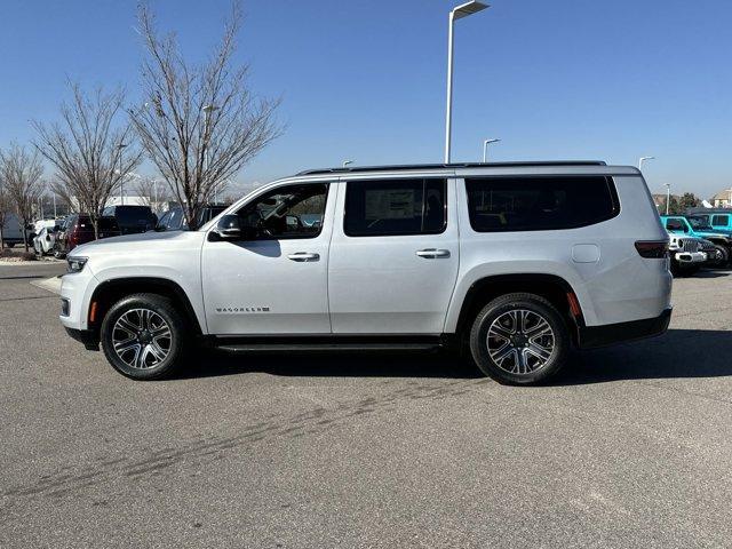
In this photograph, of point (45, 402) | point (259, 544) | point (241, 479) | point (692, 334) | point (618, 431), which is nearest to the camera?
point (259, 544)

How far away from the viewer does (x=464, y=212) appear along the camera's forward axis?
17.6ft

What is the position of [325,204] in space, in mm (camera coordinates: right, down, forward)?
(-370, -640, 5523)

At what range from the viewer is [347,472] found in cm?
371

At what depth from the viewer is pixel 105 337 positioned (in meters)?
5.70

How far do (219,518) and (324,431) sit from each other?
51.9 inches

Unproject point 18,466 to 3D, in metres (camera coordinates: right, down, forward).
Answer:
(-2.20, 1.21, 3.84)

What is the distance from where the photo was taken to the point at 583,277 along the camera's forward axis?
17.3 feet

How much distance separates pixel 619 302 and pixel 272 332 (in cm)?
310

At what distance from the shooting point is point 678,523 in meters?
3.11

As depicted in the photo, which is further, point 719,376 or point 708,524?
point 719,376

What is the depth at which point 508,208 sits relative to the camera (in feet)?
17.7

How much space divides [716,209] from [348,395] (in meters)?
21.2

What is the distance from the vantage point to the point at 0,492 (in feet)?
11.4

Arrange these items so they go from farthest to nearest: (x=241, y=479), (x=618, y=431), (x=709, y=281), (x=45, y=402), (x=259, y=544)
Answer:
(x=709, y=281)
(x=45, y=402)
(x=618, y=431)
(x=241, y=479)
(x=259, y=544)

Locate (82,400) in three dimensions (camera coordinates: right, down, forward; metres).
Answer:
(-2.42, 1.08, 5.19)

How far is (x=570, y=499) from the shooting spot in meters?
3.38

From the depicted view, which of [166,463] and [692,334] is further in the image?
[692,334]

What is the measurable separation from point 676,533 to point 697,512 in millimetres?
283

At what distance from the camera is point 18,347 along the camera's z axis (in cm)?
735

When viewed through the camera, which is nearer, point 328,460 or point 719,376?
point 328,460

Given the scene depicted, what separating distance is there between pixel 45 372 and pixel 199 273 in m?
2.10

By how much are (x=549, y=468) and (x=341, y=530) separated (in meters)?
1.45
